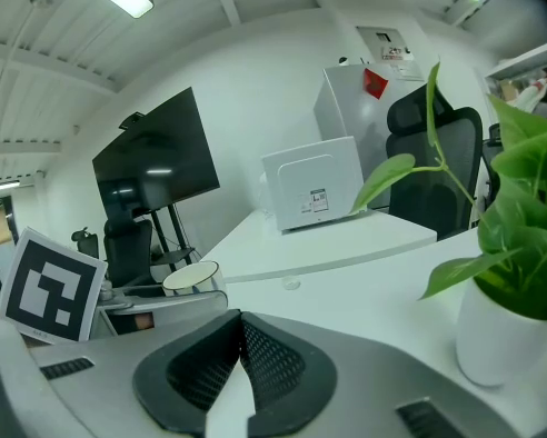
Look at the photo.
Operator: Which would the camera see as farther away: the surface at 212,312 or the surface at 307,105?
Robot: the surface at 307,105
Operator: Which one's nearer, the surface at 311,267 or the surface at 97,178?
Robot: the surface at 311,267
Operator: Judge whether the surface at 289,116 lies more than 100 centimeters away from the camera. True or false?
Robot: true
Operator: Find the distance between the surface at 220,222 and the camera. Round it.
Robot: 155 centimeters
